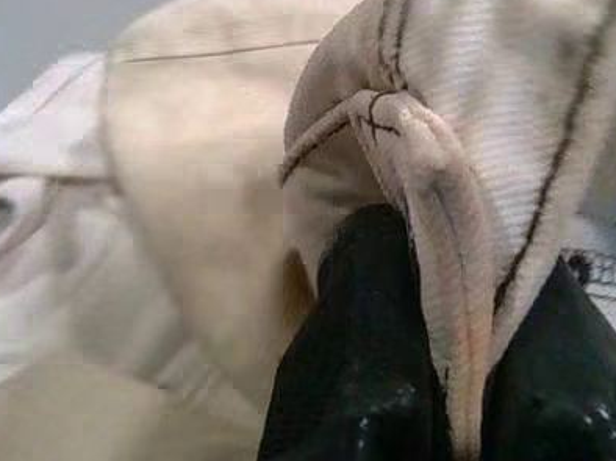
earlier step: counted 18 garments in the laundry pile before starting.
**Depth reading at the surface at column 376, row 302? Give it in cm. No need to be exact. Digits only.**
6

**Estimate the distance between the camera and the surface at column 502, row 138. Give it in cm. No need to be exact. Digits only.**
6

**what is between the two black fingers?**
a fold of pale stitched fabric

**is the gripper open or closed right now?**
mostly closed, pinching some cloth

**Find the distance between the surface at column 502, row 138 and the point at pixel column 422, row 189. Give it in cm. No need to be exact. Digits only.**
1

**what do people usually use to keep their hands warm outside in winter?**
gloves or mittens

**Compute the depth of the point at pixel column 422, row 189 in camera coordinates. Give it in cm. No need to be exact. Digits only.**
6

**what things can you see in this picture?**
there's some pale cloth with dark stitching, more white and cream fabric behind it, and two shiny black gripper fingers.

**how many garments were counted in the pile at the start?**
there were 18 garments counted in the pile.

